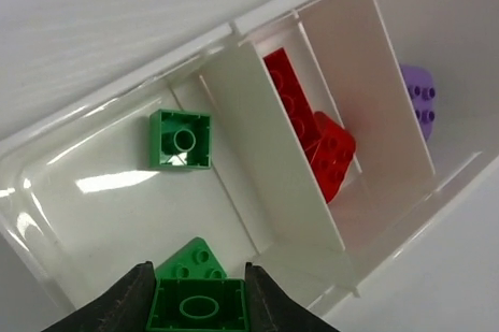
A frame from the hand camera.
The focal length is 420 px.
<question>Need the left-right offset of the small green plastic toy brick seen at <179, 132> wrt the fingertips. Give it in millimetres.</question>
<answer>Left 15 mm.</answer>
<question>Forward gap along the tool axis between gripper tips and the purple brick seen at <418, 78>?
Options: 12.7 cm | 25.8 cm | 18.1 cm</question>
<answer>18.1 cm</answer>
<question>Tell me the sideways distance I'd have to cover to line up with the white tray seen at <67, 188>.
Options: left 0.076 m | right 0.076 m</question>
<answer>left 0.076 m</answer>
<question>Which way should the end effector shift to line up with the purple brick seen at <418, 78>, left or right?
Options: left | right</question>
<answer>right</answer>
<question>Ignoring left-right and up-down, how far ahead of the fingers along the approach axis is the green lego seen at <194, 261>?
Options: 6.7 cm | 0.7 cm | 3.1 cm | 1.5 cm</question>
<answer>6.7 cm</answer>
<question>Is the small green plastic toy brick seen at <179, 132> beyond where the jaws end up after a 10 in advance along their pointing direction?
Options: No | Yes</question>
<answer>No</answer>
